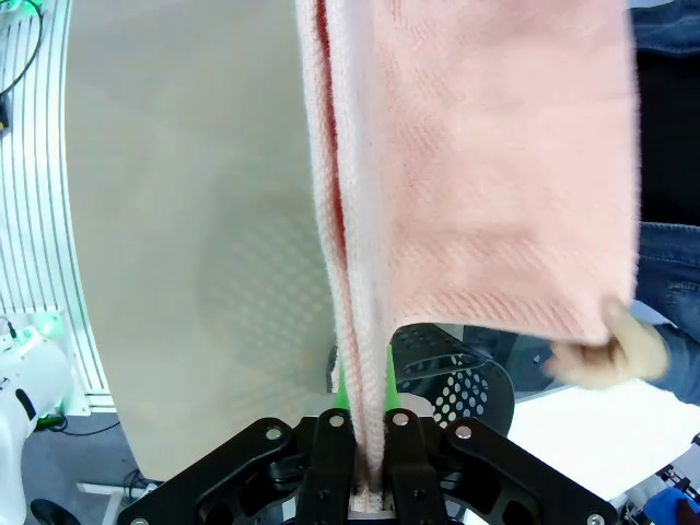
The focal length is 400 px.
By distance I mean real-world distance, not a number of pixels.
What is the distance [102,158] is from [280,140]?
255 millimetres

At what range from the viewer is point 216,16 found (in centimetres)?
43.8

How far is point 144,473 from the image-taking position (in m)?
0.598

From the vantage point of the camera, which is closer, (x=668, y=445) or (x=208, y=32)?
(x=208, y=32)

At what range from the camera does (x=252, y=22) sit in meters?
0.450

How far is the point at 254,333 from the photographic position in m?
0.567

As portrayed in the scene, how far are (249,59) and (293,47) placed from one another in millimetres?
61

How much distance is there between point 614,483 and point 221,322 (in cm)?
127.0

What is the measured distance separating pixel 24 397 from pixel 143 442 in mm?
232

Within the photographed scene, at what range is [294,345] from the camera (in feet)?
1.917

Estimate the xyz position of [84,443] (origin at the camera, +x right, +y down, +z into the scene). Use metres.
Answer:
(-1.301, 0.847, 1.488)

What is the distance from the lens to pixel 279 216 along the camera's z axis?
1.739ft

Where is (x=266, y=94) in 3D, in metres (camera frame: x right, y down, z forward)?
(-0.113, -0.233, 0.483)

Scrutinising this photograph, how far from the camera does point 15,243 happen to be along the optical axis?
56.9 cm

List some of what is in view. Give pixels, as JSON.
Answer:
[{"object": "towel", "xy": [470, 176]}]

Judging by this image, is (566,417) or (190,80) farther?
(566,417)

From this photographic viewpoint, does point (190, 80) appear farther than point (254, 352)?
No

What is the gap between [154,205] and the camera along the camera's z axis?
49.1 centimetres
